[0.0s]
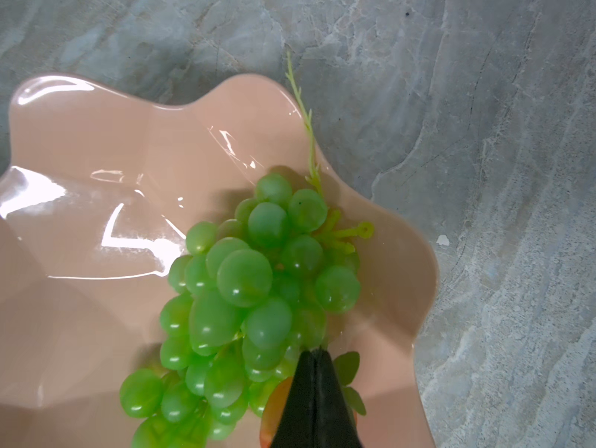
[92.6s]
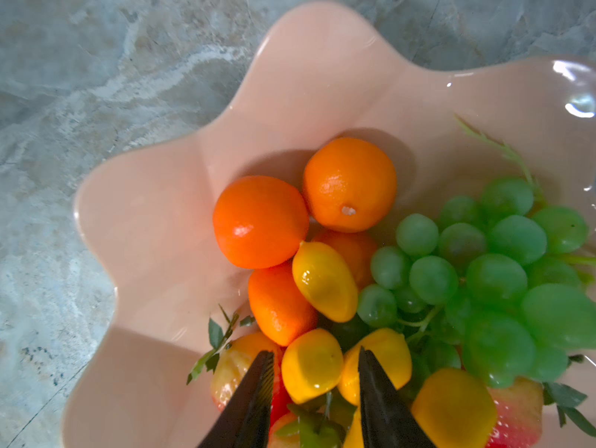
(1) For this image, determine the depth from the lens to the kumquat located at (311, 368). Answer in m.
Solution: 0.109 metres
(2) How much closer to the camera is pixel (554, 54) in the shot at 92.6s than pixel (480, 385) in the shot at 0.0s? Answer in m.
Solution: 0.026 metres
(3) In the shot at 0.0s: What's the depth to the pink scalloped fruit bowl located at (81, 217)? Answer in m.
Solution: 0.137 metres
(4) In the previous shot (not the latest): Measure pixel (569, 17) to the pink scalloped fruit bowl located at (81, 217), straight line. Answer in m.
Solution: 0.344 metres
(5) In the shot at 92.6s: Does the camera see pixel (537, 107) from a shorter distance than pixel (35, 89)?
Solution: yes
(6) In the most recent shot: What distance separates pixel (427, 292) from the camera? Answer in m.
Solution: 0.099 metres
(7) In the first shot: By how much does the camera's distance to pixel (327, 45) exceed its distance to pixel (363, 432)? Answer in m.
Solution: 0.058 metres
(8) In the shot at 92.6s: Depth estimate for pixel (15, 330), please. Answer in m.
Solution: 0.181 metres
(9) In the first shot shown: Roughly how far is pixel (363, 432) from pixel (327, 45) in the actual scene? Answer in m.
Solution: 0.220 metres
